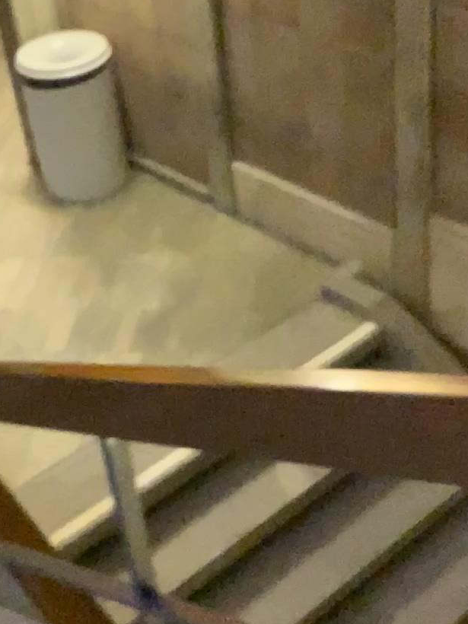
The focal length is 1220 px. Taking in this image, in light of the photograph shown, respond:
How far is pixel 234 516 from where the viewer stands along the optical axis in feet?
14.7

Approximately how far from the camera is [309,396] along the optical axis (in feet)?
4.92

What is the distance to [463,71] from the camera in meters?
4.47

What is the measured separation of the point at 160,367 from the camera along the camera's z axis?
1.86m

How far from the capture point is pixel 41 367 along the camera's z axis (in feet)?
7.02

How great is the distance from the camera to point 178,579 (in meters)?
4.20

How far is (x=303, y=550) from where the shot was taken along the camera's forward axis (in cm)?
451

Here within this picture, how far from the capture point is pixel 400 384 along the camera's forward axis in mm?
1315
